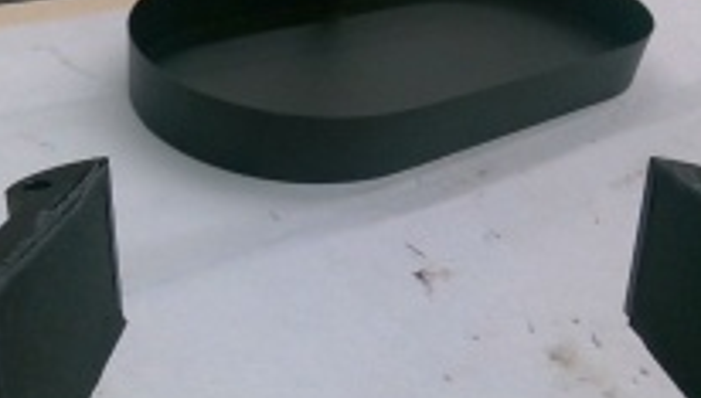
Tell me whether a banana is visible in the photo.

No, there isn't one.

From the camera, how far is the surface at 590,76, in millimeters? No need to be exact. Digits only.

364

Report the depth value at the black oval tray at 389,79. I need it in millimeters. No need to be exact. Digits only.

373

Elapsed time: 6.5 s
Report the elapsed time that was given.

The elapsed time is 6.5 s.

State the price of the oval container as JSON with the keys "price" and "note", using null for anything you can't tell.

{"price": null, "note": "The price can't be told from the photo."}

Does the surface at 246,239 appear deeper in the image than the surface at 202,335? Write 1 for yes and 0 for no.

1

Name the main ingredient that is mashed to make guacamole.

Avocado.

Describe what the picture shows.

A dark oval tray with a raised rim sits on a marked white surface, with two dark gripper fingers at the left and right edges.

